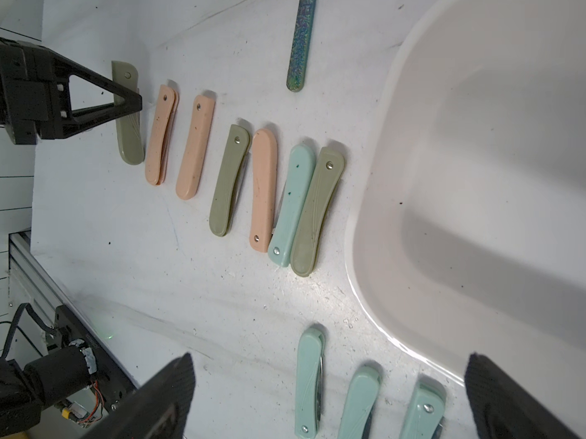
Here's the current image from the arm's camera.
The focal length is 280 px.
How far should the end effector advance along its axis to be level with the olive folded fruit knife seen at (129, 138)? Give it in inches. 9.9 inches
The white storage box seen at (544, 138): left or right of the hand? right
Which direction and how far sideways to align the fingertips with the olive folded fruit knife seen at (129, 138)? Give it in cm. left by 22.7 centimeters
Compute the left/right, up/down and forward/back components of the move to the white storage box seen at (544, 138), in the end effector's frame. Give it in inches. right by 4.8 inches, then up by 2.1 inches, then forward by 4.0 inches
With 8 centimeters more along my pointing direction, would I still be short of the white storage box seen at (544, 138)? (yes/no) yes
